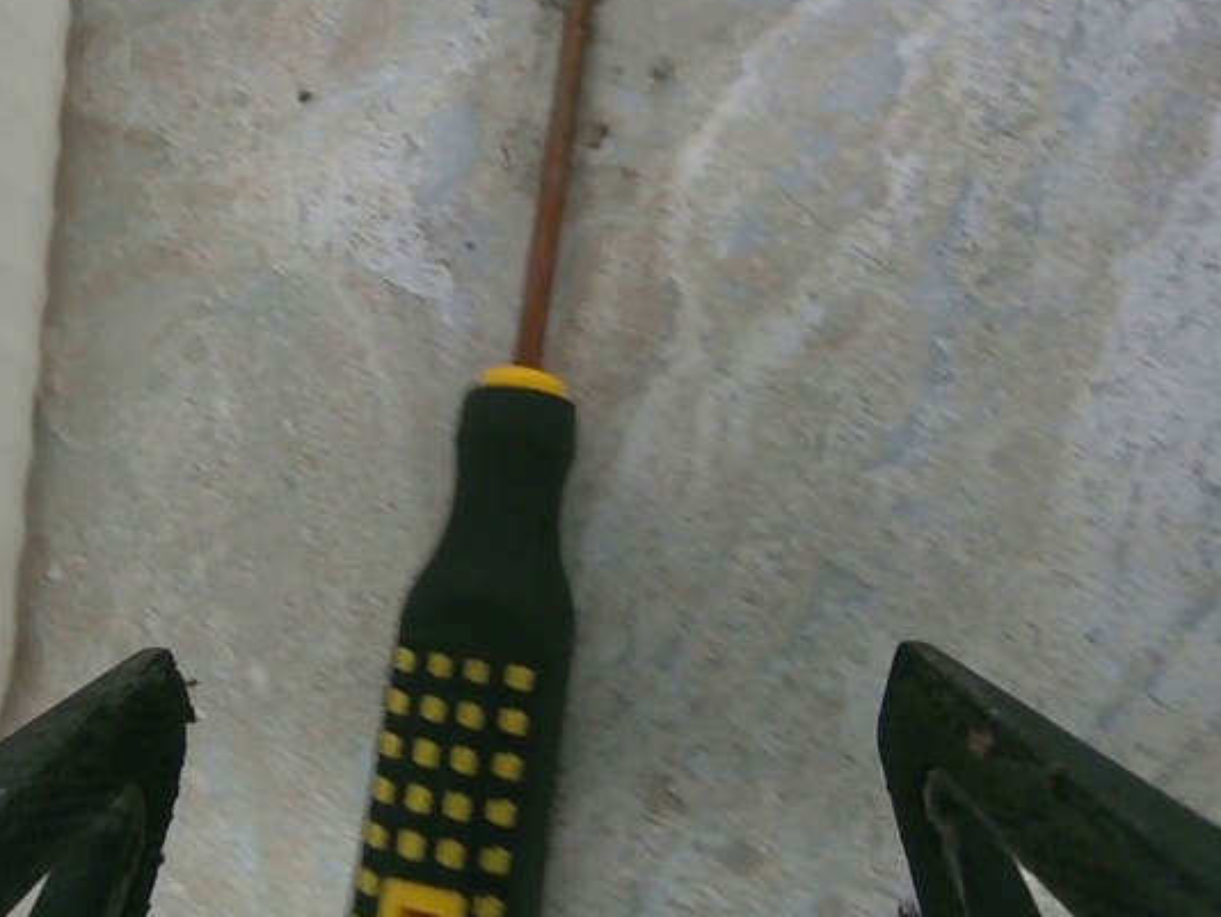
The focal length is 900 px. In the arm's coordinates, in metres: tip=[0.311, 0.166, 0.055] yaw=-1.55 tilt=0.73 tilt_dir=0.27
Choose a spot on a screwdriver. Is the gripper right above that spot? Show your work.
Screwdriver: at (488, 611)
Where the gripper would land: (582, 672)
Error right in the image ≈ -0.012 m
Error up in the image ≈ 0.009 m
Image right, in the arm's axes = (cos(yaw), sin(yaw)) = (cos(-1.55), sin(-1.55)) = (0.021, -1.000)
Image up, in the arm's axes = (-sin(yaw), cos(yaw)) = (1.000, 0.021)
Move = error right × image right + error up × image up = -0.012 × (0.021, -1.000) + 0.009 × (1.000, 0.021) = (0.009, 0.012) m
Goal = tip + move = (0.311, 0.166) + (0.009, 0.012) = (0.320, 0.178) m
Distance to move = √(0.009² + 0.012²) = 0.015 m
Lined up (within 0.02 m)? 0.015 < 0.02, so yes
